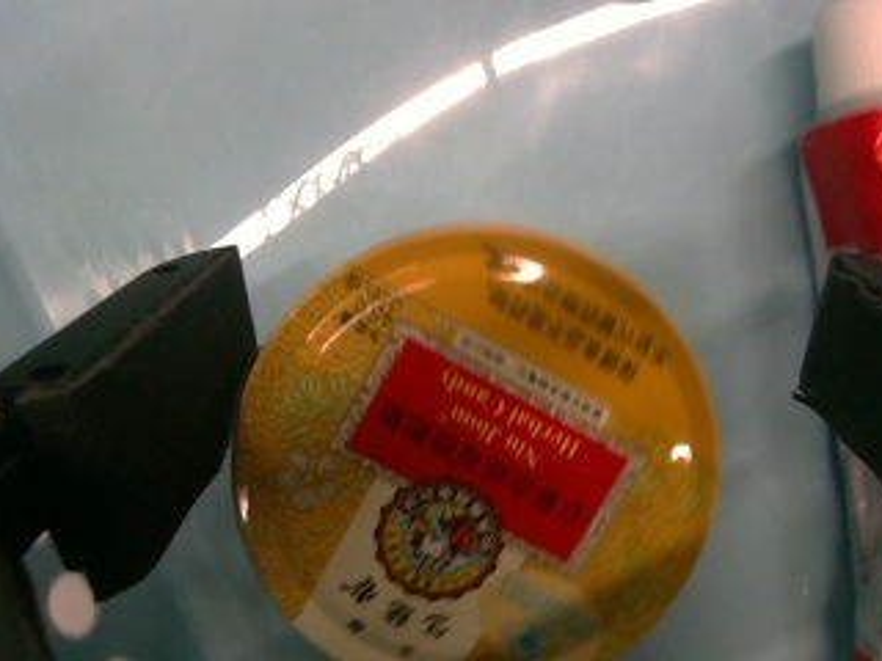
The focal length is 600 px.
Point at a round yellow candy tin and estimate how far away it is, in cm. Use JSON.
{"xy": [475, 436], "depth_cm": 8.1}
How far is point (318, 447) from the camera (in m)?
0.081
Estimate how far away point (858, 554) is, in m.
0.110
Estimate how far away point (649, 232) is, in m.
0.108
